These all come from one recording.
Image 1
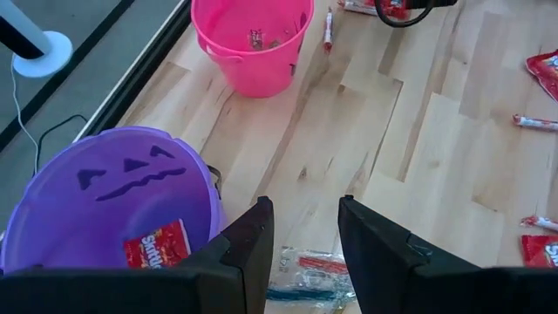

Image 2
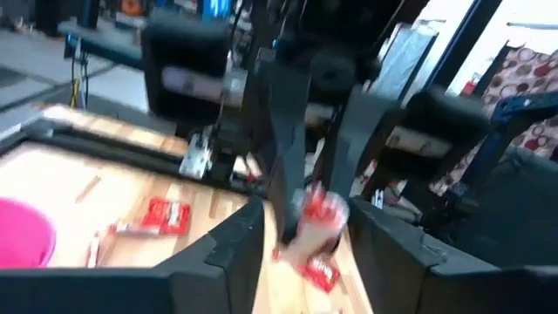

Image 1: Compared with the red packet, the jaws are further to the right in the image.
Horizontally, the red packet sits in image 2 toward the left.
